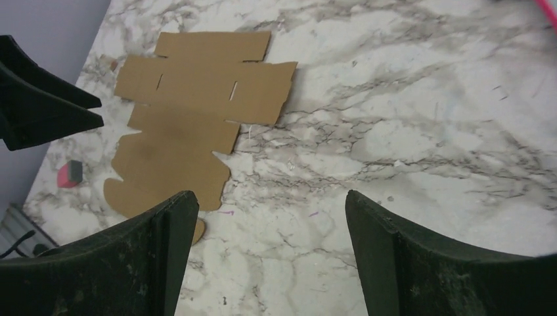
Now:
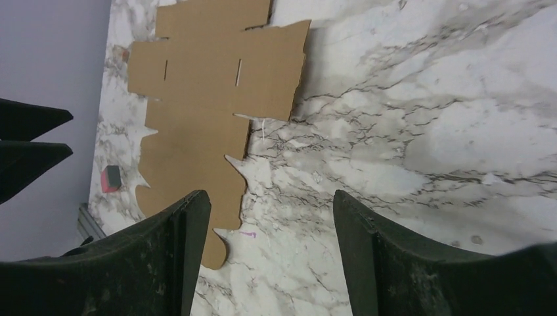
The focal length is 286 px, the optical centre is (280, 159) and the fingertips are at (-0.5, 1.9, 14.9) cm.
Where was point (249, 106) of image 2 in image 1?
[240, 115]
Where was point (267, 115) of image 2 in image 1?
[255, 122]
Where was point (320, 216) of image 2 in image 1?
[291, 193]
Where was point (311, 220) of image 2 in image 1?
[283, 197]
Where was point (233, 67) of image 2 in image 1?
[229, 86]
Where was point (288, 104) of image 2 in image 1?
[275, 115]
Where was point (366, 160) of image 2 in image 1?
[326, 154]
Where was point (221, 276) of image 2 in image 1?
[194, 252]
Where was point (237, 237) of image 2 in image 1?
[215, 216]
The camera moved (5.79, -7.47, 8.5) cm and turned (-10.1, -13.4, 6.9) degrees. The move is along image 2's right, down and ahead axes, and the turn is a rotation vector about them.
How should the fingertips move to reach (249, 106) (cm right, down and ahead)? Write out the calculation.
Match in image 1: (240, 115)
Lens distortion: small
Corrected for the turn = (240, 115) rotated by (10.1, 13.4, -6.9) degrees = (299, 63)
Parallax in x = 299 - 249 = 50 px
Pixels from centre = 299 - 280 = 19 px
Depth = (focal length * move right - pixels from centre * move ahead) / parallax = (286 * 5.79 - 19 * 8.5) / 50 = (1655.94 - 161.5) / 50 = 1494.44 / 50 = 29.9 cm
Right of the camera = (x - centre x) * depth / focal length = (249 - 280) * 29.9 / 286 = -3.2 cm
Down from the camera = (y - centre y) * depth / focal length = (106 - 159) * 29.9 / 286 = -5.5 cm
Offset = (right, down, depth) - fingertips = (-3.2, -5.5, 29.9) - (-0.5, 1.9, 14.9) = (-2.7, -7.4, 15.0) cm
Between the fingers? no
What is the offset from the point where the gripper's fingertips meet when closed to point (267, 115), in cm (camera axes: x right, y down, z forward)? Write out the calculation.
Match in image 1: (255, 122)
Lens distortion: small
Corrected for the turn = (255, 122) rotated by (10.1, 13.4, -6.9) degrees = (315, 68)
Parallax in x = 315 - 267 = 48 px
Pixels from centre = 315 - 280 = 35 px
Depth = (focal length * move right - pixels from centre * move ahead) / parallax = (286 * 5.79 - 35 * 8.5) / 48 = (1655.94 - 297.5) / 48 = 1358.44 / 48 = 28.3 cm
Right of the camera = (x - centre x) * depth / focal length = (267 - 280) * 28.3 / 286 = -1.3 cm
Down from the camera = (y - centre y) * depth / focal length = (115 - 159) * 28.3 / 286 = -4.4 cm
Offset = (right, down, depth) - fingertips = (-1.3, -4.4, 28.3) - (-0.5, 1.9, 14.9) = (-0.8, -6.3, 13.4) cm
Between the fingers? no
